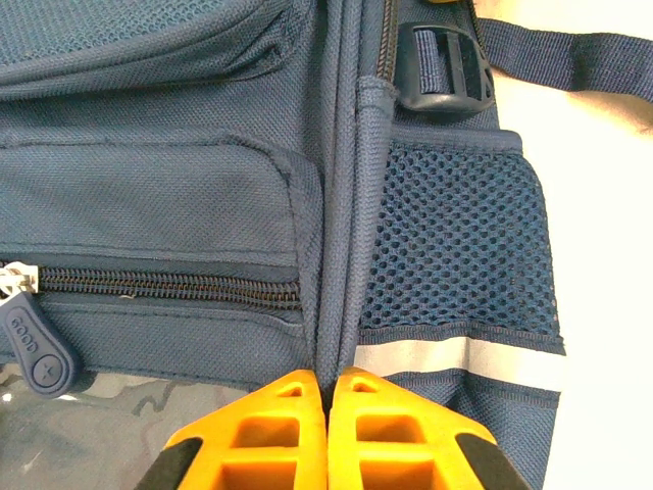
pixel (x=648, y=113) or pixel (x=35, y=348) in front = pixel (x=35, y=348)
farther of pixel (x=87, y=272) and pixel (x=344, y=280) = pixel (x=87, y=272)
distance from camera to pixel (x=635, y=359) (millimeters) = 137
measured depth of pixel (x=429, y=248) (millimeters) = 109
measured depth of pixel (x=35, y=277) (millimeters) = 119
